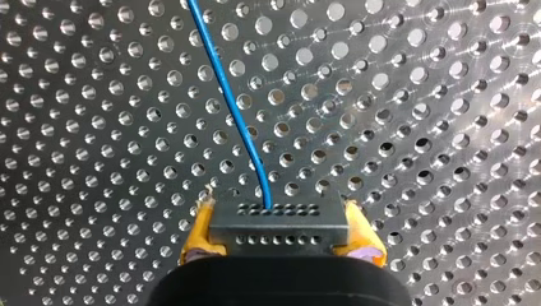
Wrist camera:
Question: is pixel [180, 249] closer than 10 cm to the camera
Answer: no

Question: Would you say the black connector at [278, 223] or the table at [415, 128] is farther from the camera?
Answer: The table, it's more distant.

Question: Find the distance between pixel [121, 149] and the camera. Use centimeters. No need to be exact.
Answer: 26 cm or so.

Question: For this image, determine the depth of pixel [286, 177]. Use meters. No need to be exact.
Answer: Close to 0.24 m.

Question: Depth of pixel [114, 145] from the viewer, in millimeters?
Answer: 258 mm, roughly.

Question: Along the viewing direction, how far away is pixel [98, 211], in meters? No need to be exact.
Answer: Somewhere near 0.28 m.

